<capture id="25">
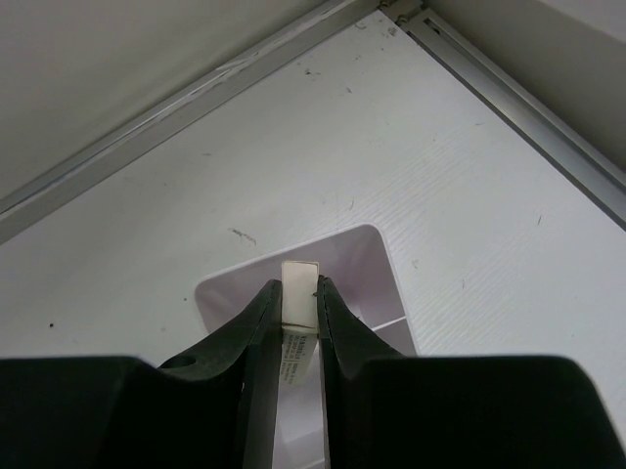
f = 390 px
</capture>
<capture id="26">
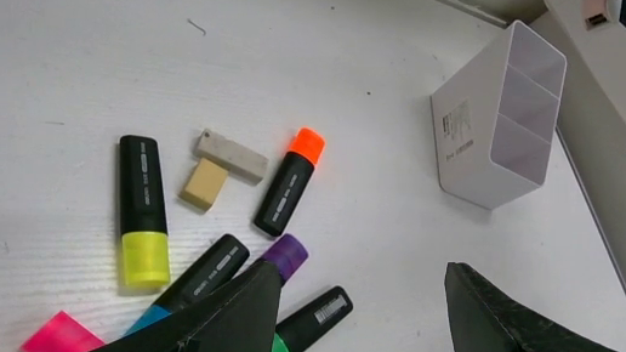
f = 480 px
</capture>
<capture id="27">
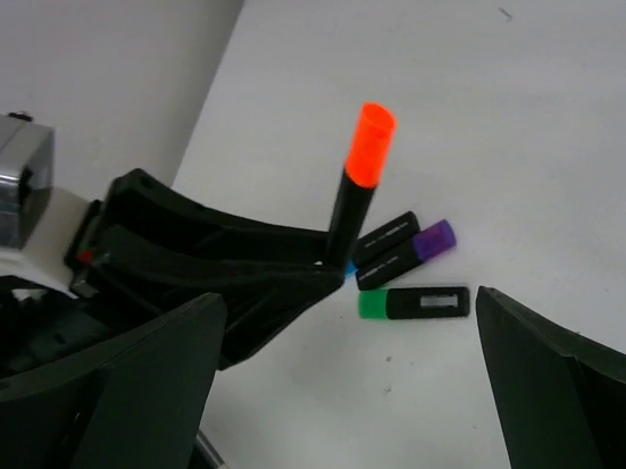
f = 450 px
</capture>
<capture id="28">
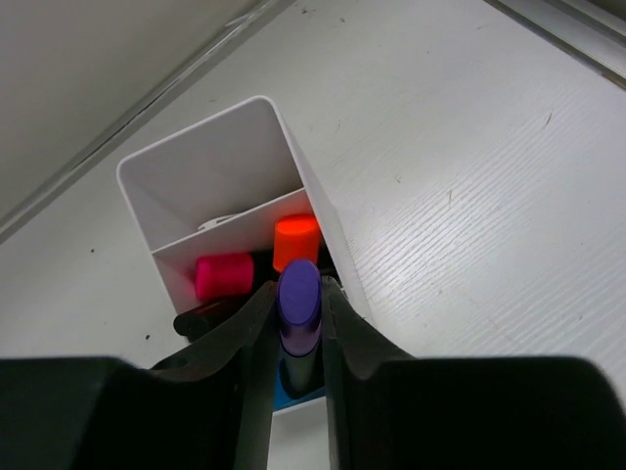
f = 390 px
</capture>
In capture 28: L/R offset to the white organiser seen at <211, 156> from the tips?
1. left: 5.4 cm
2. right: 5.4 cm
1. left: 5.4 cm
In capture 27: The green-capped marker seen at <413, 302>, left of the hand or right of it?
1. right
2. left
1. right
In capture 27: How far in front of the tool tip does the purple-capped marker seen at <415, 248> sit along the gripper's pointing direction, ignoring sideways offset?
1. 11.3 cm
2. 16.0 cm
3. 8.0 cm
2. 16.0 cm
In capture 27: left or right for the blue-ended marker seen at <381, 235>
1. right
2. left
1. right
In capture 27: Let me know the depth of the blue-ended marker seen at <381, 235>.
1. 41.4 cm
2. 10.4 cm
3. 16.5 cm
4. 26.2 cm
1. 41.4 cm
